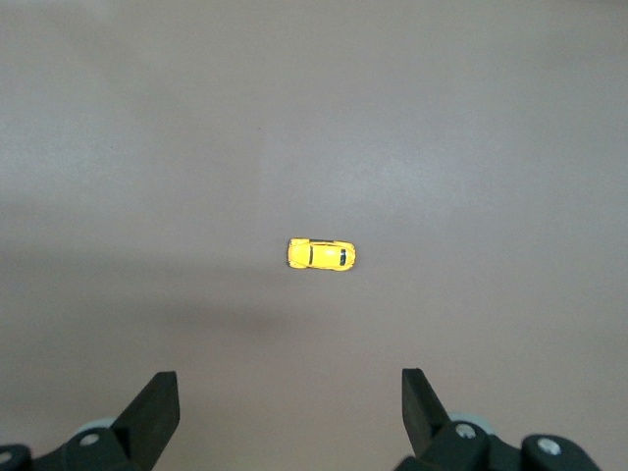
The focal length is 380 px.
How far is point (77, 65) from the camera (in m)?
0.61
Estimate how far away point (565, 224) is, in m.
0.61
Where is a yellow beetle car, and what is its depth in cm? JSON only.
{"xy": [306, 252], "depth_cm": 57.5}
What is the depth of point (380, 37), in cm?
59.5
